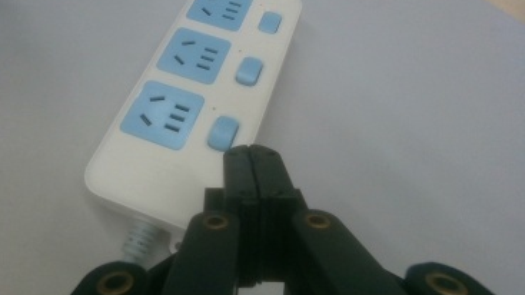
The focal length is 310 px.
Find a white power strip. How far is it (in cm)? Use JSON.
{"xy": [190, 115], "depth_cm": 16.0}
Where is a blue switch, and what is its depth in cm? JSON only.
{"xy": [225, 128], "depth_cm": 15.6}
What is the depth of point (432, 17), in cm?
24.3
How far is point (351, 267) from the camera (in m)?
0.057
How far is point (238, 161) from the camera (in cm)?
10.3
